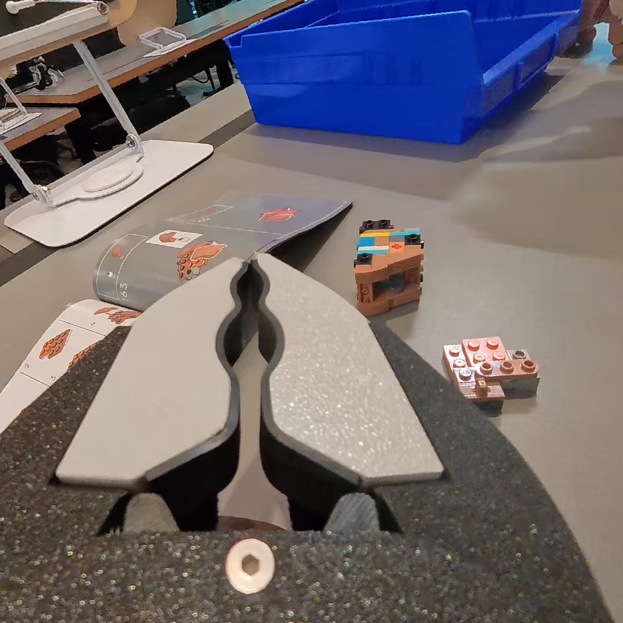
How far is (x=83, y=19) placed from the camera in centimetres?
38.3

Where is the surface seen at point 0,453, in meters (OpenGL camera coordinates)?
(-0.053, -0.024, -0.062)

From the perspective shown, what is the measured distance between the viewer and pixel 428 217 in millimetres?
300

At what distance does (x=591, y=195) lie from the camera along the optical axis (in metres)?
0.291

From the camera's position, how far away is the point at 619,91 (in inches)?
15.56

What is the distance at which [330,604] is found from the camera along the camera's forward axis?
49mm

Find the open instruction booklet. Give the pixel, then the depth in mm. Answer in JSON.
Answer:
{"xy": [231, 225], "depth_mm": 285}

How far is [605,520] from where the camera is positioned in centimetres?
15.6

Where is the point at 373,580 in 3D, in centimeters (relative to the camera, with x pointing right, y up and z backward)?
(0.6, -3.2, -5.2)

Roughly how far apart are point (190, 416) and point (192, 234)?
8.54 inches

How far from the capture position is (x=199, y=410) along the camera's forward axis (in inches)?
2.89

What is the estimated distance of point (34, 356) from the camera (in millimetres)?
227
